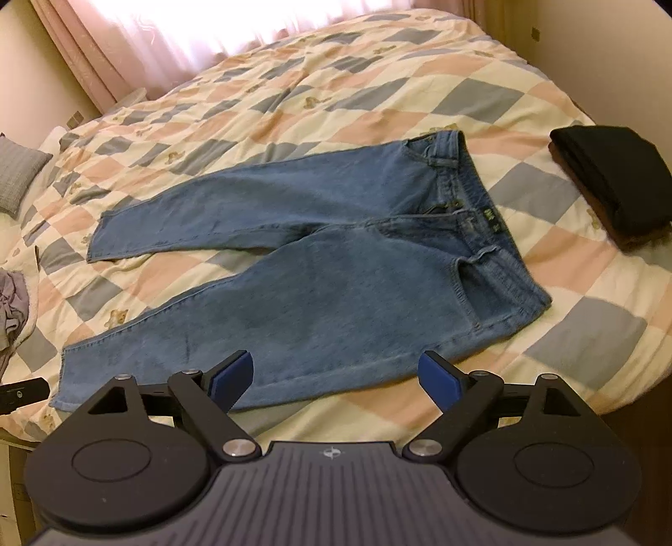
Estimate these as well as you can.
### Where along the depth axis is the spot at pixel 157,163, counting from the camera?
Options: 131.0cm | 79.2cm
79.2cm

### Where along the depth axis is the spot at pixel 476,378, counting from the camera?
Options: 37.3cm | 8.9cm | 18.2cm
8.9cm

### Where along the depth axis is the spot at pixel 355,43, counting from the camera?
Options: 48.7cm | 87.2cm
87.2cm

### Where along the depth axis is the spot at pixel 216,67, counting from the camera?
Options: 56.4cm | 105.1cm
105.1cm

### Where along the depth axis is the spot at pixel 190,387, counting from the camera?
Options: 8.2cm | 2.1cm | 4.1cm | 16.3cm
8.2cm

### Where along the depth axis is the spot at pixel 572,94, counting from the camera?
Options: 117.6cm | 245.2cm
117.6cm

